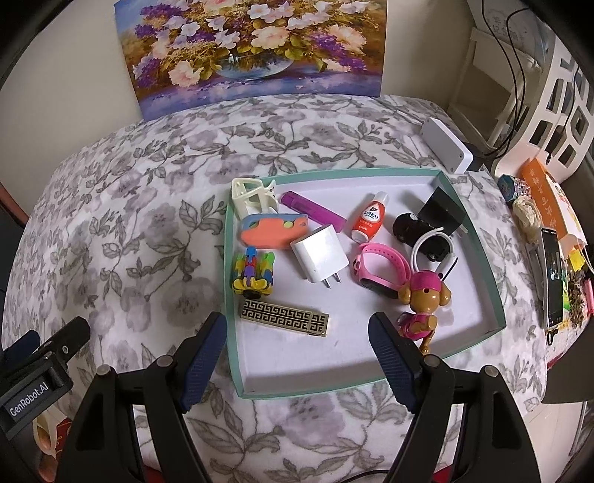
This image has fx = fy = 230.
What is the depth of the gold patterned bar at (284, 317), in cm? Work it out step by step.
Physical size ~ 8.0 cm
Endpoints: (241, 308), (326, 326)
Size in pixels = sqrt((326 - 241)**2 + (326 - 308)**2) = 87 px
Distance from the camera = focal length * physical size / size in pixels = 230 * 8.0 / 87 = 21.1 cm
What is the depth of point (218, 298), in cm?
22.8
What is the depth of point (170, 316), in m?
0.220
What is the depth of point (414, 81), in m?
0.407
